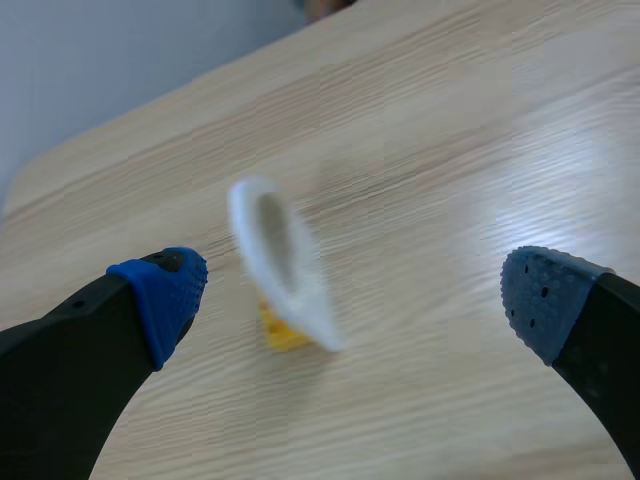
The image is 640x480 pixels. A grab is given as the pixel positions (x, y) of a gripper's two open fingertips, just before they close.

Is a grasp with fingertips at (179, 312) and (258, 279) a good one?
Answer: No

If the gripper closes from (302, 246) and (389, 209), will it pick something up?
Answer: No

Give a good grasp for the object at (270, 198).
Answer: [[234, 261], [299, 232]]

